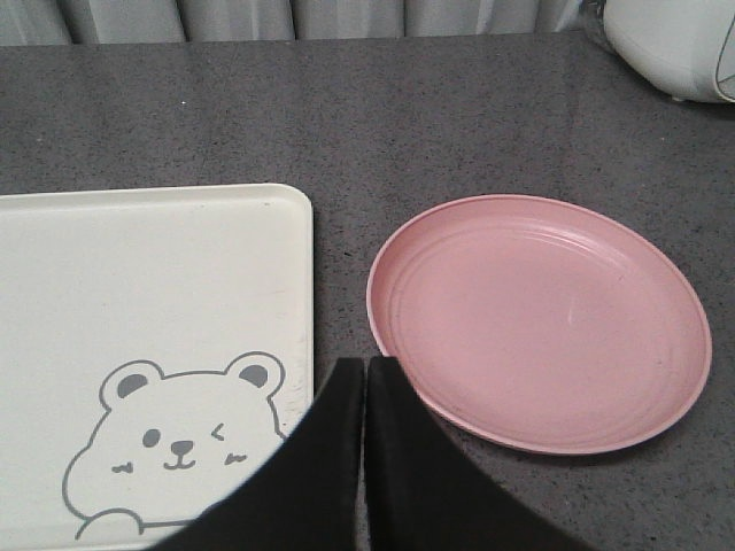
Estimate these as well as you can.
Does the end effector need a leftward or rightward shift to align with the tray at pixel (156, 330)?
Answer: left
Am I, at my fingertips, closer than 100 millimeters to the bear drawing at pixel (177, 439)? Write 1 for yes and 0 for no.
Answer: 0
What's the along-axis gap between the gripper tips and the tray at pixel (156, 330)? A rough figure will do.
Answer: Something like 0.22 meters.
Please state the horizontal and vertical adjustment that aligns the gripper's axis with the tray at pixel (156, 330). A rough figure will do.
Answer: In the gripper's frame, pointing the fingers straight at the tray at pixel (156, 330) calls for a shift of 0.13 meters to the left and 0.10 meters down.
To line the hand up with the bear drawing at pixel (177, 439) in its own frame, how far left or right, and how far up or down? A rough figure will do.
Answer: It's 0.10 meters to the left and 0.13 meters down.
